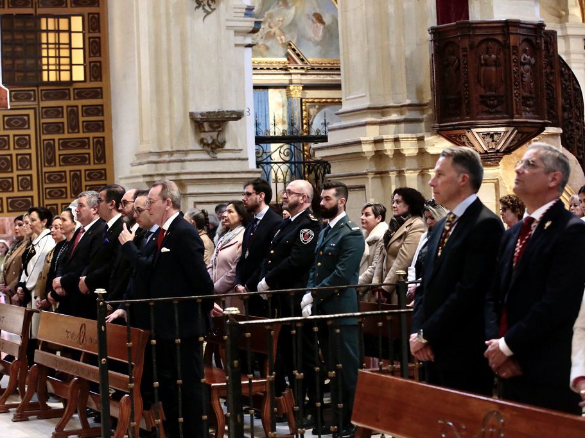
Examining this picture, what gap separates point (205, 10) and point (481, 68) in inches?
207

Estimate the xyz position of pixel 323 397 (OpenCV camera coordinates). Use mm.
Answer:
(249, 1414, 7689)

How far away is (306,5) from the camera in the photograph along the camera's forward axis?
72.7 feet

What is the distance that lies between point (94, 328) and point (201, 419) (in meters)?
0.98

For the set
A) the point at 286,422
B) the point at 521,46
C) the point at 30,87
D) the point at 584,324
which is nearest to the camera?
the point at 584,324

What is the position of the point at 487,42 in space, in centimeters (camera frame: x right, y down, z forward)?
(175, -159, 868)

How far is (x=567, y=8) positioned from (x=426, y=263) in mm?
17091

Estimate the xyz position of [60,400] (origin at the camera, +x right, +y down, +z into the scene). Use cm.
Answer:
(-202, 158, 847)

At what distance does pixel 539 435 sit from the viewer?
10.1ft

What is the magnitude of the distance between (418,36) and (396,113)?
84cm

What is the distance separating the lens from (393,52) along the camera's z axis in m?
9.80

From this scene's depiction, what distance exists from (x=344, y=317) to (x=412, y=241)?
246cm

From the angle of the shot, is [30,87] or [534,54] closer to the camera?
[534,54]

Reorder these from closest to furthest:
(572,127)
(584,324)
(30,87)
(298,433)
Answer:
(584,324) < (298,433) < (572,127) < (30,87)

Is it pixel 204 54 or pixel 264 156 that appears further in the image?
pixel 264 156

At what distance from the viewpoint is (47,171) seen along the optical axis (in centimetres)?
1450

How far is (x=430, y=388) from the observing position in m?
3.60

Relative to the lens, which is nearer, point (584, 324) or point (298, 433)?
point (584, 324)

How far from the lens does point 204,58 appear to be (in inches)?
505

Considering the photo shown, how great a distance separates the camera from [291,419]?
622cm

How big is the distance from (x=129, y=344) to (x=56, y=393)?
2014mm

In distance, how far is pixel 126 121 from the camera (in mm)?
13906

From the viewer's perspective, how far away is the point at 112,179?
48.0 ft
